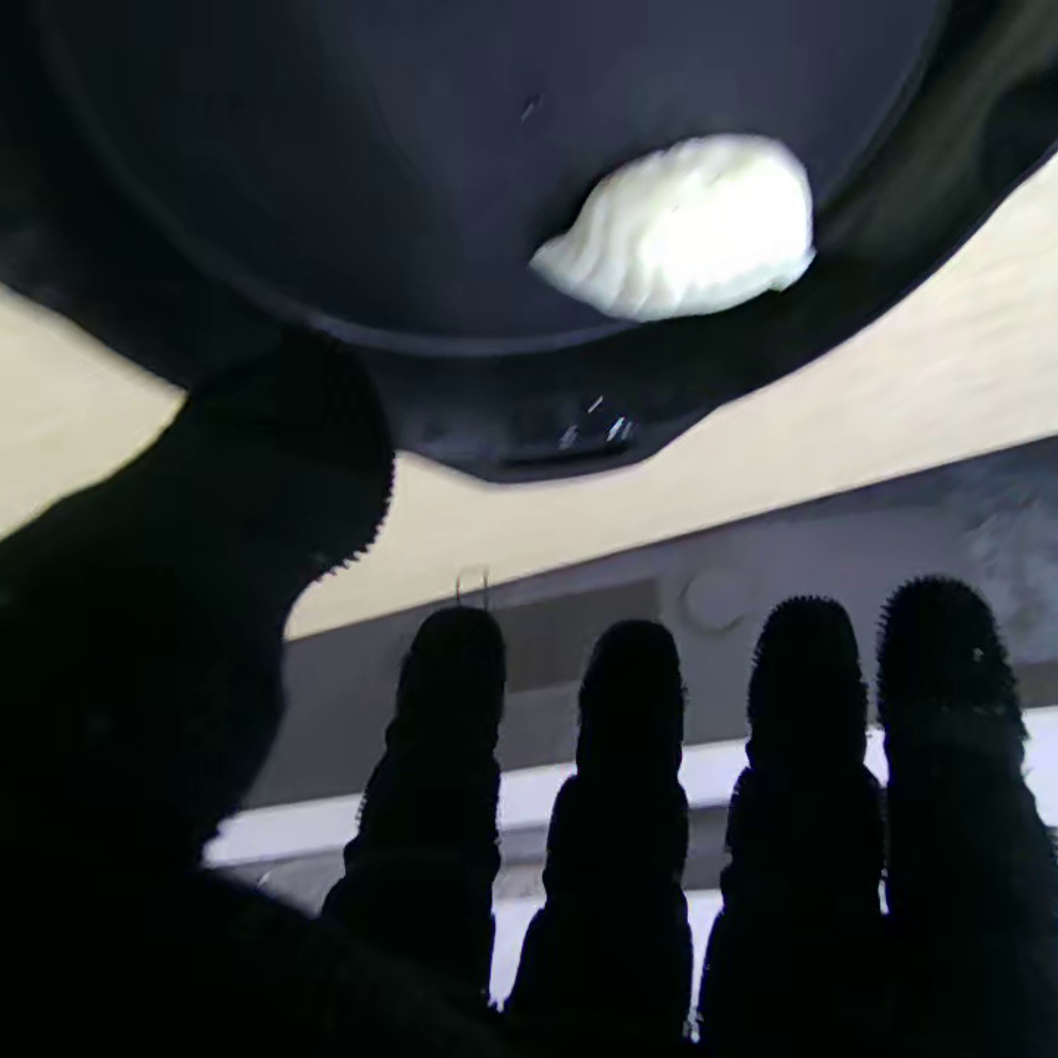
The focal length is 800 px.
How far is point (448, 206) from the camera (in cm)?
20.3
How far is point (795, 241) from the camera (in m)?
0.21
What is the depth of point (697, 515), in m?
0.42
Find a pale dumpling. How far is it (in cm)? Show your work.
Pixel: (689, 237)
Edge pixels: (548, 280), (808, 188)
Size in pixels = √((808 − 548)² + (280 − 188)²) = 276 px
Actual size ≈ 7.1 cm
Depth = focal length × actual size ÷ size in pixels = 800 × 7.1 ÷ 276 = 20.6 cm
